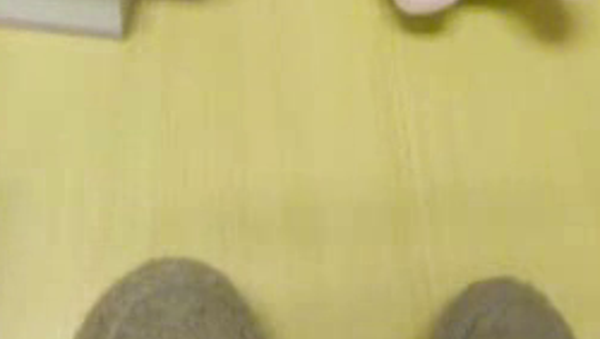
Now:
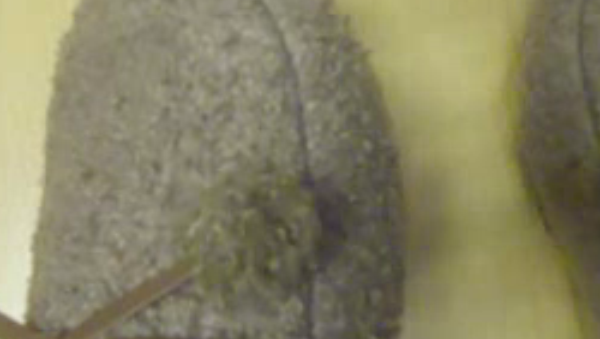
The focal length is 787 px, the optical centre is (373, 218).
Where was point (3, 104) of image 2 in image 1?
out of view
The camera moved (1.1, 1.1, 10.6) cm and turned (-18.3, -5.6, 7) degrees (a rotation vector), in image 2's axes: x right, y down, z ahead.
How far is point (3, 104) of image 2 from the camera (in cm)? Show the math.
Match in image 1: out of view, so can't triangulate
Estimated depth ≈ 22.9 cm
